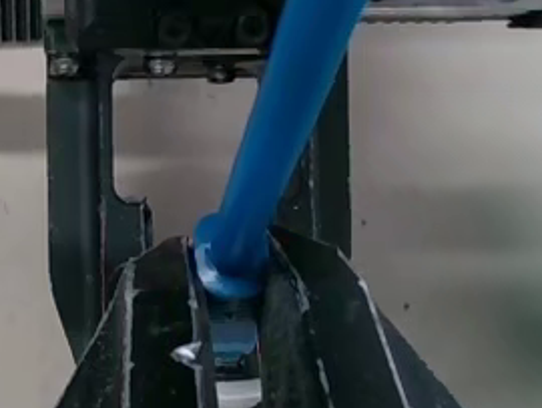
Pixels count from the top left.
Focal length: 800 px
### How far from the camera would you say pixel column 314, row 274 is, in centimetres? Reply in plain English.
In camera coordinates, pixel column 314, row 274 has a depth of 8.1 centimetres.

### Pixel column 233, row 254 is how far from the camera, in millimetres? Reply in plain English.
The depth of pixel column 233, row 254 is 84 millimetres.

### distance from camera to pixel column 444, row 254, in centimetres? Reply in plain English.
The depth of pixel column 444, row 254 is 16.2 centimetres.

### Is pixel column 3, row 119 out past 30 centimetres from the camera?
No

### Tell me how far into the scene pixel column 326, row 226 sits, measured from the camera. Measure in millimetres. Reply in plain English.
The estimated depth of pixel column 326, row 226 from the camera is 130 millimetres.

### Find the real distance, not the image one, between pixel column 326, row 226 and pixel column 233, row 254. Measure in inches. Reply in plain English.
Measured in 3D, the distance from pixel column 326, row 226 to pixel column 233, row 254 is 1.9 inches.

